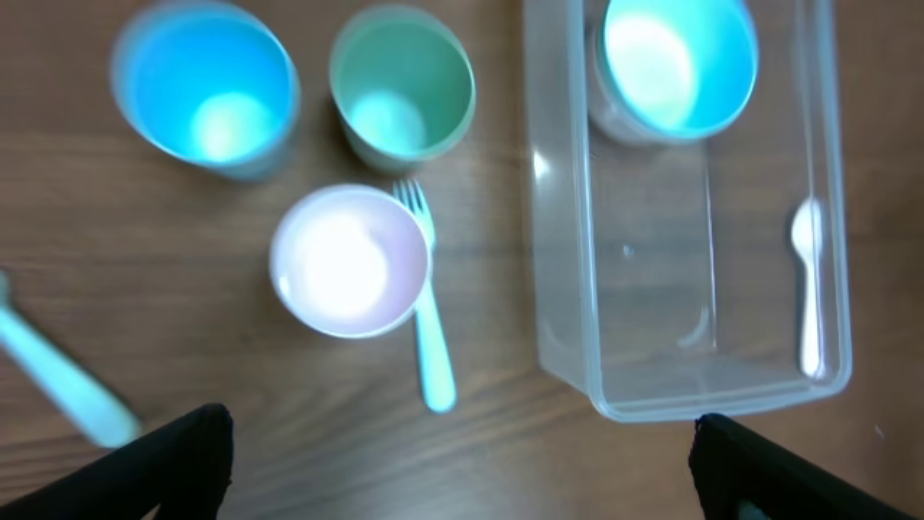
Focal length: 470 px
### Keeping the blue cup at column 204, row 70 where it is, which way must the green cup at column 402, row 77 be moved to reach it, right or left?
left

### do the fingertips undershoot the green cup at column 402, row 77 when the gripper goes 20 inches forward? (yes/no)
no

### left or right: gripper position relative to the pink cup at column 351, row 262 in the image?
right

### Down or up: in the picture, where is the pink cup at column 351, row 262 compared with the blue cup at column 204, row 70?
down

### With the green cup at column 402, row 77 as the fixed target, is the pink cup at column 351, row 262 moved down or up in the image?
up

